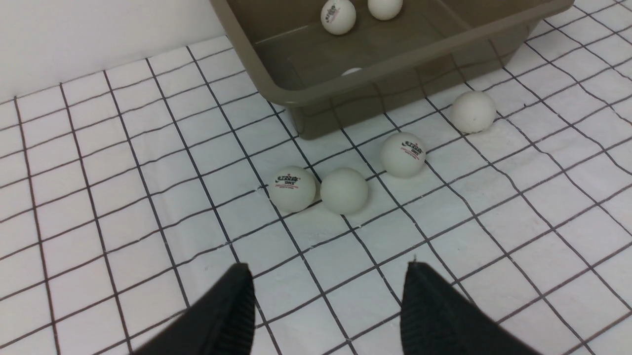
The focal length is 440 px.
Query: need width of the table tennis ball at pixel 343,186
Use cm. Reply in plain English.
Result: The span of the table tennis ball at pixel 343,186 from edge to edge is 3.9 cm.
